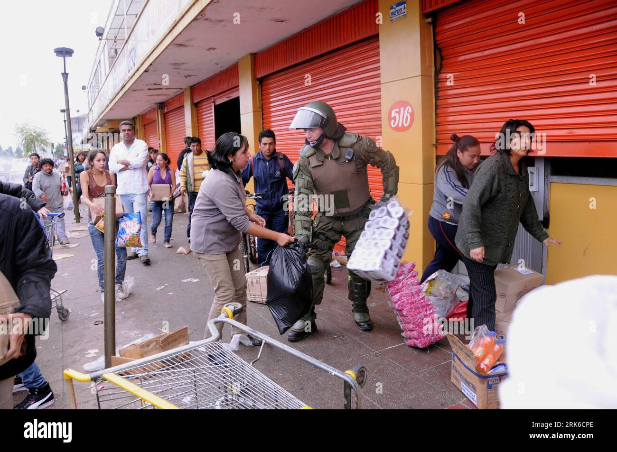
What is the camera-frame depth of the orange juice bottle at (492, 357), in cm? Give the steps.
Edges: (501, 343), (481, 373)
Physical span across the line of sight ≈ 24.7 cm
Span in the image = √((501 − 481)² + (373 − 343)²) = 36 px
Focal length ≈ 460 px
Distance = focal length × physical span ÷ span in the image = 460 × 24.7 ÷ 36 = 315.6 cm
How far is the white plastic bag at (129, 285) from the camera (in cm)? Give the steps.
Edges: (132, 277), (126, 296)
Physical span across the line of sight ≈ 28.9 cm
Span in the image = √((132 − 126)² + (296 − 277)²) = 20 px
Distance = focal length × physical span ÷ span in the image = 460 × 28.9 ÷ 20 = 664.7 cm
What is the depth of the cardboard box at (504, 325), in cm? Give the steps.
Edges: (511, 311), (504, 340)
Physical span across the line of sight ≈ 26.2 cm
Span in the image = √((511 − 504)² + (340 − 311)²) = 30 px
Distance = focal length × physical span ÷ span in the image = 460 × 26.2 ÷ 30 = 401.7 cm
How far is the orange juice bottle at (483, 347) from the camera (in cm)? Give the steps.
Edges: (494, 335), (474, 356)
Physical span across the line of sight ≈ 19.9 cm
Span in the image = √((494 − 474)² + (356 − 335)²) = 29 px
Distance = focal length × physical span ÷ span in the image = 460 × 19.9 ÷ 29 = 315.7 cm
